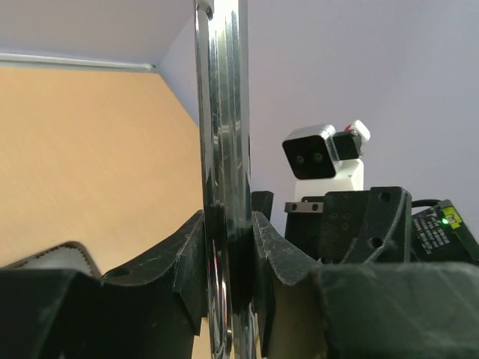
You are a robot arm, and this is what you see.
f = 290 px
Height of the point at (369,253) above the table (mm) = 382
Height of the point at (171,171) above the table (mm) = 0
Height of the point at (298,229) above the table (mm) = 321
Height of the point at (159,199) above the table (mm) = 0
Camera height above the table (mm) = 443
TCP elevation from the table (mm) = 351
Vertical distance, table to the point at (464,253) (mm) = 412
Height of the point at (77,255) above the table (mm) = 37
